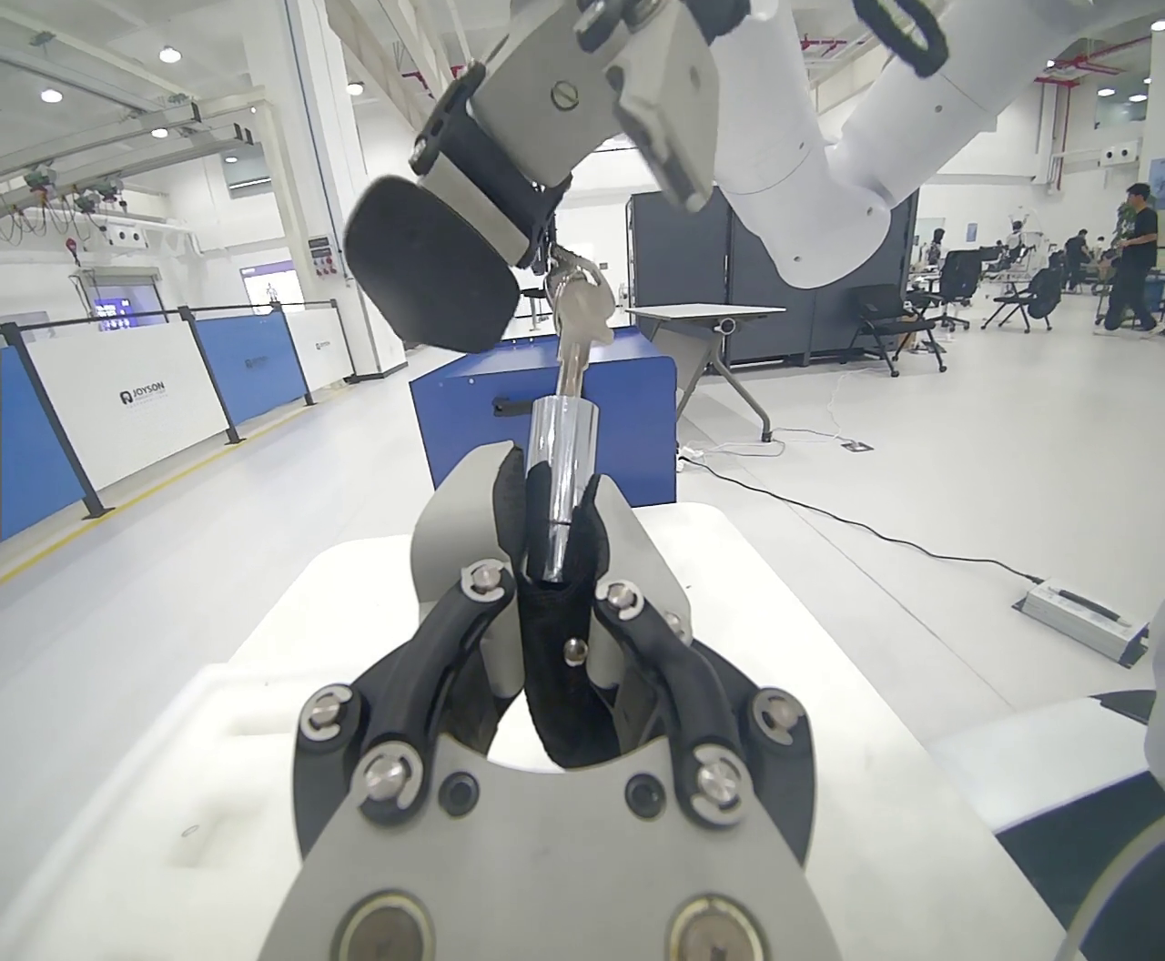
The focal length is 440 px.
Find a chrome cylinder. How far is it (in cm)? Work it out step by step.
Position in the image: (564, 425)
Edge pixels: (551, 580), (566, 395)
Span in pixels = √((566 − 551)² + (580 − 395)²) = 186 px
True span ≈ 5.1 cm
Depth = focal length × true span / span in pixels = 440 × 5.1 / 186 = 12.1 cm
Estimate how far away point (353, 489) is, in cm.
251.0
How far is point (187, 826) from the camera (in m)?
0.256
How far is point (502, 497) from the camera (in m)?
0.107
